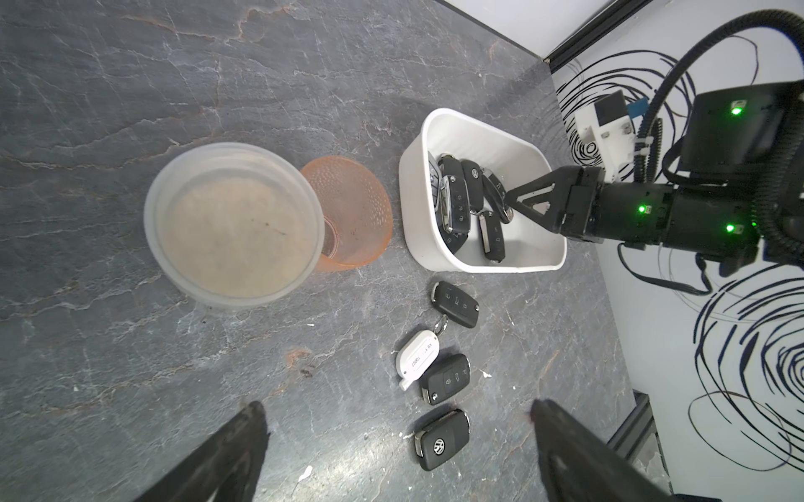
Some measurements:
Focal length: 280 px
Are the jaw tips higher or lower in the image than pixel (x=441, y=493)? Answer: higher
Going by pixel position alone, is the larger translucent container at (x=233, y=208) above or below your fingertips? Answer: above
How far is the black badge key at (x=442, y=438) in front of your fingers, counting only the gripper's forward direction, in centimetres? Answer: 10.5 cm
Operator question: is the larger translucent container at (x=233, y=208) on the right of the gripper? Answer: no
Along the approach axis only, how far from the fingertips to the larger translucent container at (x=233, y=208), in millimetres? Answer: 47 mm
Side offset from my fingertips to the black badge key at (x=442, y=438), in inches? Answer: 1.7 in to the right
